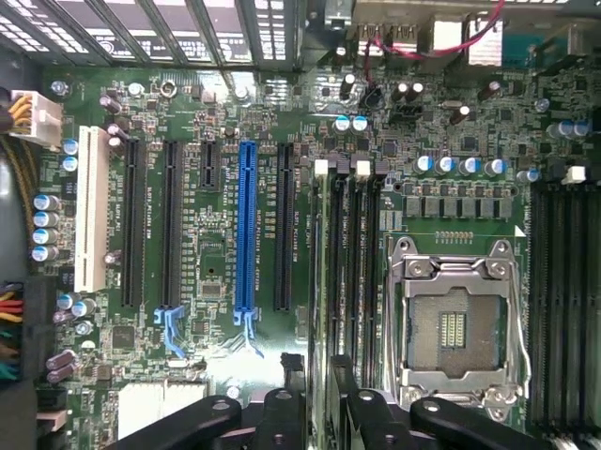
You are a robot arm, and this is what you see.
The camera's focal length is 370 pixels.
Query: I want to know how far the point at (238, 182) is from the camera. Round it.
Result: Around 20 cm.
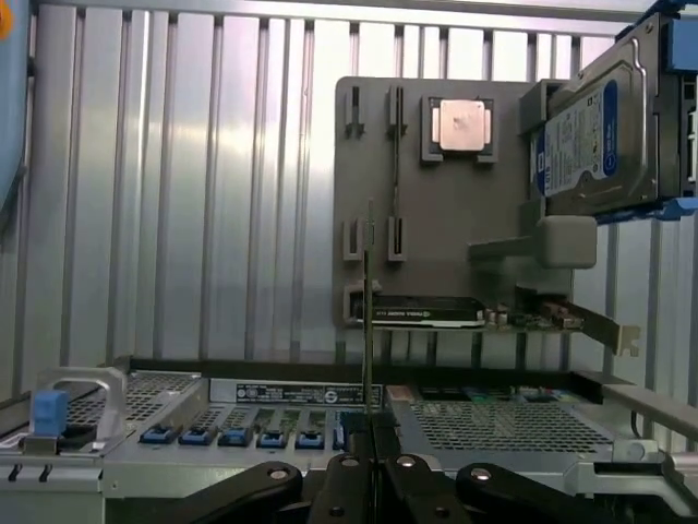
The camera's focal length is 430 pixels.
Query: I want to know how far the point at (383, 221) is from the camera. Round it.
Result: Around 37 cm.
